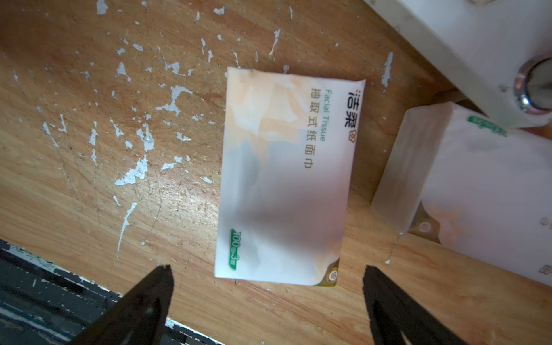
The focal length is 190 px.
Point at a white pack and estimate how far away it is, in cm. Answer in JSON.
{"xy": [292, 122], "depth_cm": 12.5}
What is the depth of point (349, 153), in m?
0.13
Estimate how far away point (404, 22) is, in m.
0.12
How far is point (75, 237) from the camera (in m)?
0.19
